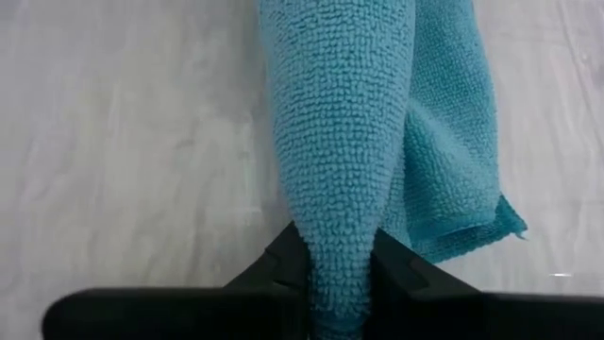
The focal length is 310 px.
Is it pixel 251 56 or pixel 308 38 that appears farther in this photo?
pixel 251 56

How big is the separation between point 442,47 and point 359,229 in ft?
0.301

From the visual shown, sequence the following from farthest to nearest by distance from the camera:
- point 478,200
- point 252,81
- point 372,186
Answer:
point 252,81
point 478,200
point 372,186

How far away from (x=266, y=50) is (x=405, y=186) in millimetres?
69

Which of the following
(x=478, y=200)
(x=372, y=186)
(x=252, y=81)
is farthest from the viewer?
(x=252, y=81)

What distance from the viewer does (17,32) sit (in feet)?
0.380

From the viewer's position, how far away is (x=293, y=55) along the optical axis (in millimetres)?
94

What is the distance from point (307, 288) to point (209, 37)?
0.111m

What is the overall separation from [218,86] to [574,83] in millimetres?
186

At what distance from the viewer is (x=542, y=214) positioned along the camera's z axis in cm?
14.0

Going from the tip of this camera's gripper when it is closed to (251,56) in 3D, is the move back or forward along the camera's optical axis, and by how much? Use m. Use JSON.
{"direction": "forward", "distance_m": 0.023}

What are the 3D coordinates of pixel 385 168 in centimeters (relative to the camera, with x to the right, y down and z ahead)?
(2.4, -0.1, 9.0)

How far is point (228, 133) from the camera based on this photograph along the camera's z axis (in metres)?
0.122

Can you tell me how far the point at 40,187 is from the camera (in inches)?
4.11

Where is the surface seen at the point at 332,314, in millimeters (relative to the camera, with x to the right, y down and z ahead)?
(8, 35, 76)

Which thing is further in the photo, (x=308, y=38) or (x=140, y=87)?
(x=140, y=87)

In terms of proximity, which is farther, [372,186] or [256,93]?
[256,93]

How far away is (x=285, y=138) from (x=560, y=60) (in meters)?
0.172

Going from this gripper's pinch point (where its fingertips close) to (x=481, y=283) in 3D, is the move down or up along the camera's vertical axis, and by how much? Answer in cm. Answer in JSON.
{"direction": "down", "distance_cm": 2.8}

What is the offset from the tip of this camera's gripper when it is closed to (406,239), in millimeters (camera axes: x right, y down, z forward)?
(27, 6, 2)

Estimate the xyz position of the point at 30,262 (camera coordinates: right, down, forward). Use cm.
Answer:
(-8.8, 3.0, 9.9)

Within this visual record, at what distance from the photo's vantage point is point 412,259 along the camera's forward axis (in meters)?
0.071

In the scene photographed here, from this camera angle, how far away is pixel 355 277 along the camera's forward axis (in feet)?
0.249

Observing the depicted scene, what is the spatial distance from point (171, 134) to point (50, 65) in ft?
0.171

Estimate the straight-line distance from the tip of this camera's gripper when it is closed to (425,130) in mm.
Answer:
49

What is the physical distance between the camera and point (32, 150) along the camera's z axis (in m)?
0.107

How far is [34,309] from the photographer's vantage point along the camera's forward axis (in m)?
0.096
